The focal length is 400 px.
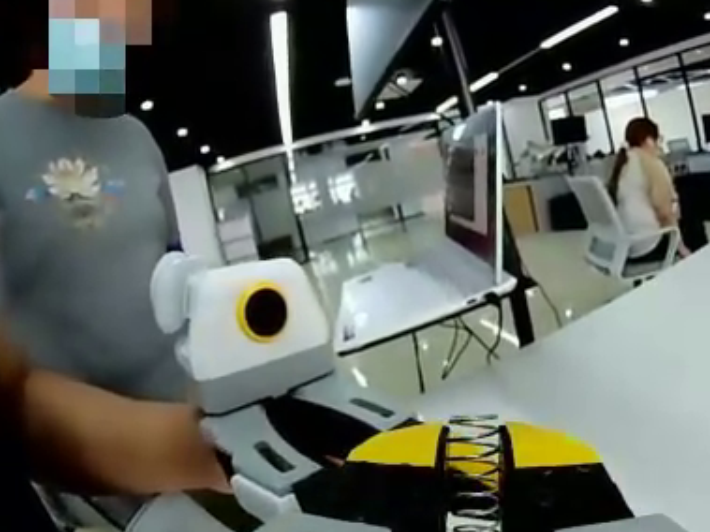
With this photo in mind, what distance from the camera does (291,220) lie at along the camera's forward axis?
5.338 metres

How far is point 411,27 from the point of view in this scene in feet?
1.347

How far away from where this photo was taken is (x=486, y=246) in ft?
1.797

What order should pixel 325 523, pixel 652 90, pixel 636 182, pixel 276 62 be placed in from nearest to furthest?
pixel 325 523 → pixel 636 182 → pixel 276 62 → pixel 652 90

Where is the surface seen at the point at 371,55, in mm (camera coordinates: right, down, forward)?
(12, -375, 643)

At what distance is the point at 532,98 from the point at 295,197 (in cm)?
355.7

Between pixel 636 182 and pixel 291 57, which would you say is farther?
pixel 291 57

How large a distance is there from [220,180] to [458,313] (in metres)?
5.482

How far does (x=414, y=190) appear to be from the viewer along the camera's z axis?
4.896m

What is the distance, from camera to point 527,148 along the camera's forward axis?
15.727 feet

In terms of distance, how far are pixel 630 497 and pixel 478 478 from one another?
0.974ft

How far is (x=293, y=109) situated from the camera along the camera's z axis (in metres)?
5.030

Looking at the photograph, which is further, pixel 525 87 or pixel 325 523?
pixel 525 87

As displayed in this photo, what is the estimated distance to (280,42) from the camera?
3.170 m

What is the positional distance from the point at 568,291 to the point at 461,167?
2.481 metres

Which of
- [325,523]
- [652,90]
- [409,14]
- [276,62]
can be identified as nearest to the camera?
[325,523]

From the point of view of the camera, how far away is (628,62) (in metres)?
4.091

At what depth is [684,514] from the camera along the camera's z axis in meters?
0.196

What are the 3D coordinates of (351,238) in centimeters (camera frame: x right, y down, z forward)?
(-5.0, -34.0, 500.9)

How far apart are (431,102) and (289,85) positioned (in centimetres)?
180.5

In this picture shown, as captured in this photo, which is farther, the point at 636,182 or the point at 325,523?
the point at 636,182

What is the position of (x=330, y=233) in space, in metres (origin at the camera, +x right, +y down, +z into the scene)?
(-0.327, -0.427, 5.232)

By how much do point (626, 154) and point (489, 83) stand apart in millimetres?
3738
